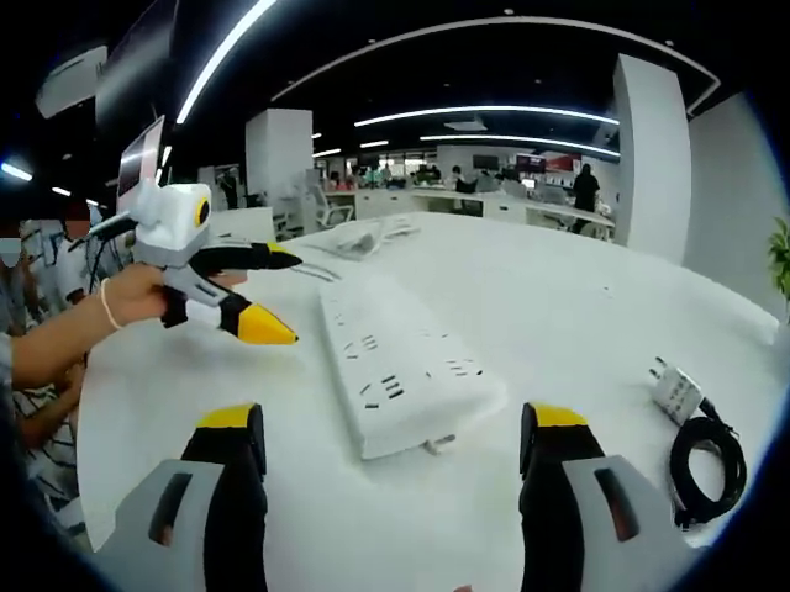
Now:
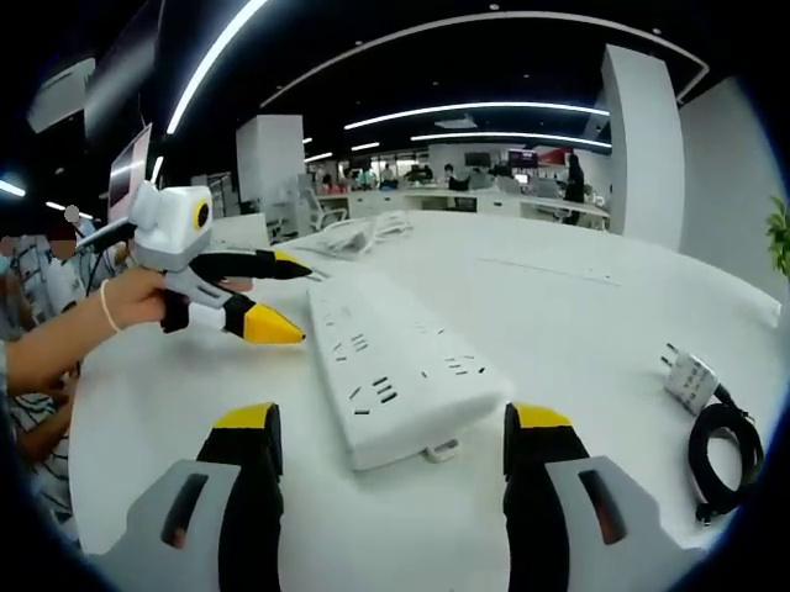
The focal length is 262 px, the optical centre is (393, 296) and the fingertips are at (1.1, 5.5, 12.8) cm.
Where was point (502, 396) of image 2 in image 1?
[498, 397]
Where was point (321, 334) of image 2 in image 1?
[333, 333]
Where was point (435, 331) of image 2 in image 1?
[439, 334]
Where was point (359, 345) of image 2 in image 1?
[369, 345]
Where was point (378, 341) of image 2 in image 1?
[386, 341]
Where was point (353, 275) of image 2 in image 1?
[362, 276]
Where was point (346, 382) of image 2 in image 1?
[357, 379]
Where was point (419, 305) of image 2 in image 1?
[425, 309]
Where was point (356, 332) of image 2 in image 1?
[366, 332]
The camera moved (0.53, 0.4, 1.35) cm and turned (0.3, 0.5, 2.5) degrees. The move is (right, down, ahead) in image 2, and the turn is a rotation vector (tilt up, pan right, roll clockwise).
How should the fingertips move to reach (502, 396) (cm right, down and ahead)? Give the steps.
Match in image 1: (498, 397)
Lens distortion: too large to triangulate
Depth by eye ≈ 12.2 cm
Right of the camera ≈ 5.7 cm
Down from the camera ≈ 5.2 cm
From the fingertips = (right, down, depth) - fingertips = (5.7, 5.2, 12.2) - (1.1, 5.5, 12.8) = (4.6, -0.3, -0.6) cm
Would the fingertips close on that exact spot? maybe
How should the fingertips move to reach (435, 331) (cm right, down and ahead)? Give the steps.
Match in image 1: (439, 334)
Lens distortion: small
Without the rotation = (439, 334) rotated by (-0.3, -0.5, -2.5) degrees = (438, 333)
Parallax in x = 438 - 435 = 3 px, too small to triangulate
Depth by eye ≈ 17.0 cm
Right of the camera = (x - centre x) * depth / focal length = (435 - 393) * 17.0 / 262 = 2.7 cm
Down from the camera = (y - centre y) * depth / focal length = (331 - 296) * 17.0 / 262 = 2.3 cm
From the fingertips = (right, down, depth) - fingertips = (2.7, 2.3, 17.0) - (1.1, 5.5, 12.8) = (1.6, -3.2, 4.2) cm
Would the fingertips close on that exact spot? no
